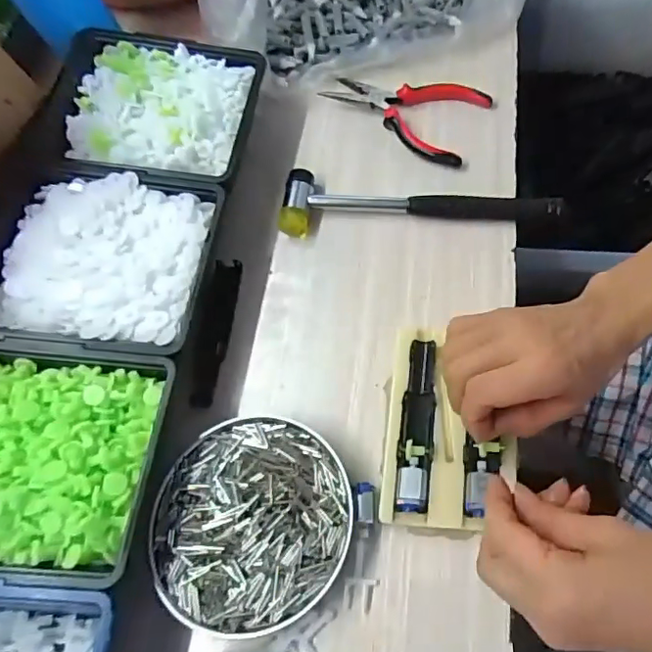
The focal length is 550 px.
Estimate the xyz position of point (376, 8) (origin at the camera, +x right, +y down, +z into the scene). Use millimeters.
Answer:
(58, -333, 560)

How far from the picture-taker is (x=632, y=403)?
452mm

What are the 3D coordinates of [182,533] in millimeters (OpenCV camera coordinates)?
(-88, 136, 391)

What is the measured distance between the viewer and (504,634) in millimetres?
336

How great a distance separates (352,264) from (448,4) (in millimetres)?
298

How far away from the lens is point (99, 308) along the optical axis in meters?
0.424

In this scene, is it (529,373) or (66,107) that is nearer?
(529,373)

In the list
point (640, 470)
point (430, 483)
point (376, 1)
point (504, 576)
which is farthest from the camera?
point (376, 1)

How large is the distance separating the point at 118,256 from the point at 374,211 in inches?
7.85

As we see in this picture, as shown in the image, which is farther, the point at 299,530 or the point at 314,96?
the point at 314,96

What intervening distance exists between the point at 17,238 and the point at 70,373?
12.0cm

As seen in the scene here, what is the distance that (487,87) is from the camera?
0.493 meters

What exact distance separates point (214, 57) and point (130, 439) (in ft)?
1.109

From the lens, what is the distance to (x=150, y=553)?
39.4 cm

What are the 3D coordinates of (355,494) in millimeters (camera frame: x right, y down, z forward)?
(25, 113, 376)

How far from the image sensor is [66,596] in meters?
0.364

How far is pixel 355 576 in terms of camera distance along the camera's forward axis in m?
0.372

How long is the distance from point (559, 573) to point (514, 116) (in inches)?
15.70

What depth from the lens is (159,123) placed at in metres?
0.496

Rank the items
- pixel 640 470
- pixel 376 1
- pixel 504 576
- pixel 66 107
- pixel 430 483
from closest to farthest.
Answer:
pixel 504 576 < pixel 430 483 < pixel 640 470 < pixel 66 107 < pixel 376 1

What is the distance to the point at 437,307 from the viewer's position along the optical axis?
16.99 inches

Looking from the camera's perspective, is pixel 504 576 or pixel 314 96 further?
pixel 314 96

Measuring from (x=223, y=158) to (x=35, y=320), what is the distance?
18.7 centimetres
